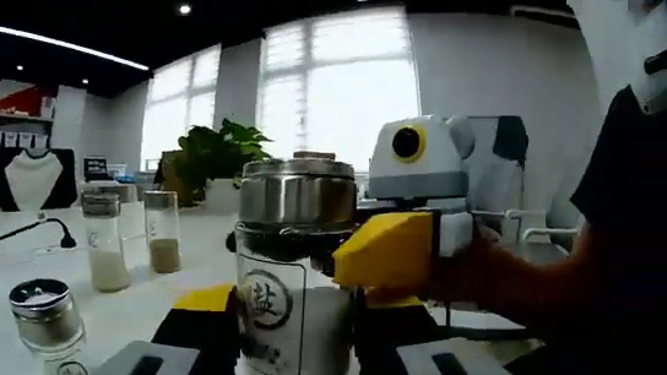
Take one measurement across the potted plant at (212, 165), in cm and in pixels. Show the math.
Physical size: about 31.2 cm
Opposite edges: (198, 190), (238, 124)
Size in pixels = sqrt((238 - 198)^2 + (190 - 124)^2) = 77 px
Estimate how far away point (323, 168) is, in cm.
8.3
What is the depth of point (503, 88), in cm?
169.0
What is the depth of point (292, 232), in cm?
8.2
